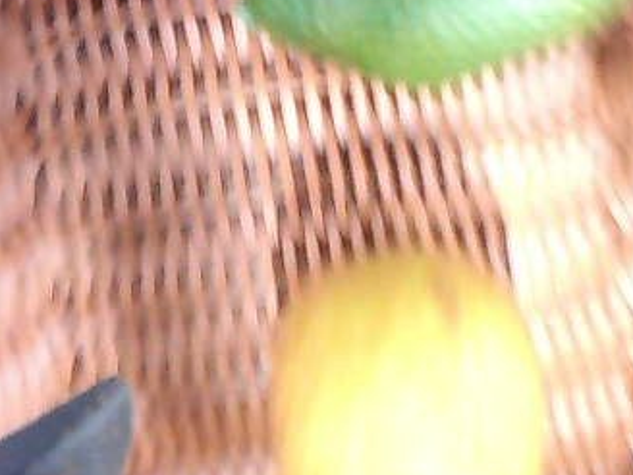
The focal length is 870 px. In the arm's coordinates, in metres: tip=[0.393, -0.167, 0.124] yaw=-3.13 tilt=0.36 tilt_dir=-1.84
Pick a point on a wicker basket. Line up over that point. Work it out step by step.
Wicker basket: pixel (82, 180)
Where the gripper would land: (424, 343)
Error right in the image ≈ -0.074 m
Error up in the image ≈ 0.031 m
Image right, in the arm's axes = (cos(yaw), sin(yaw)) = (cos(-3.13), sin(-3.13)) = (-1.000, -0.012)
Image up, in the arm's axes = (-sin(yaw), cos(yaw)) = (0.012, -1.000)
Move = error right × image right + error up × image up = -0.074 × (-1.000, -0.012) + 0.031 × (0.012, -1.000) = (0.074, -0.030) m
New position = tip + move = (0.393, -0.167) + (0.074, -0.030) = (0.467, -0.197) m
Length of the move = √(0.074² + (-0.030)²) = 0.080 m
Lined up to begin with (within 0.02 m)? 0.080 ≥ 0.02, so no
